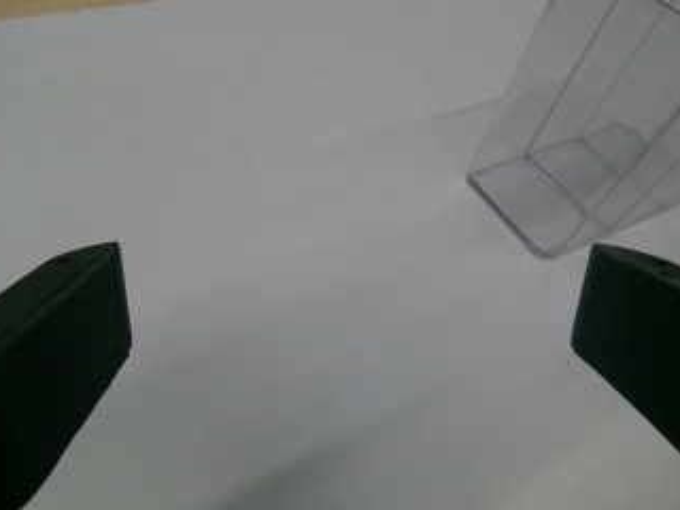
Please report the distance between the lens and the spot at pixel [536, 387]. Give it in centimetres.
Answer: 17.1 centimetres
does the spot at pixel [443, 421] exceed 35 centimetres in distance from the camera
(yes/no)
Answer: no
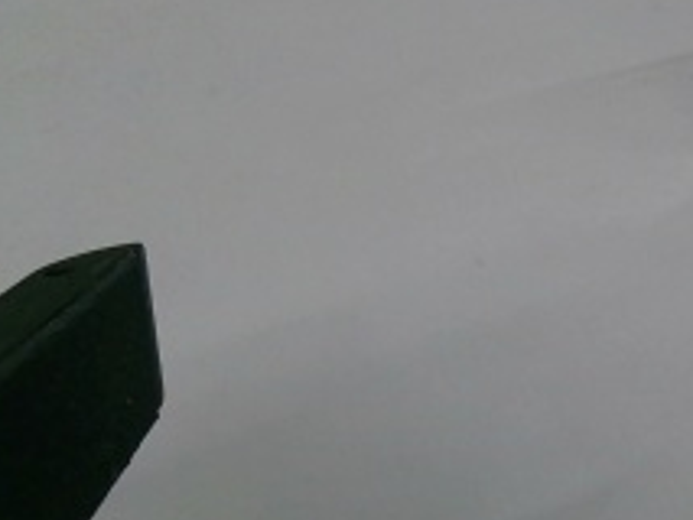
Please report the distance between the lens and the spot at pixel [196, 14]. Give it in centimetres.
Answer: 25.9 centimetres
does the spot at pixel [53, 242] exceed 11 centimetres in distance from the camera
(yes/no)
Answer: yes
